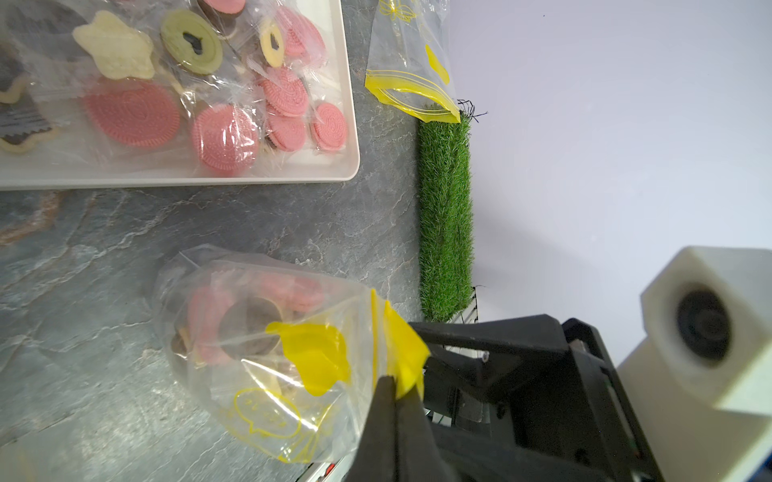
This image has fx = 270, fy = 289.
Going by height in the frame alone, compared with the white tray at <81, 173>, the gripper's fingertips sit lower.
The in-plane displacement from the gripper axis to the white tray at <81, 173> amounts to 0.173 m left and 0.050 m up.
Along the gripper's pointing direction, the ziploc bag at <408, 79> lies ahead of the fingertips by 0.354 m.
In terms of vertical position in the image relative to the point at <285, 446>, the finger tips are further up.
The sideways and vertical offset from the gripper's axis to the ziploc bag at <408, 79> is 0.027 m right and 0.102 m up.
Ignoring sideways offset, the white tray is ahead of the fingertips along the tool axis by 0.090 m.
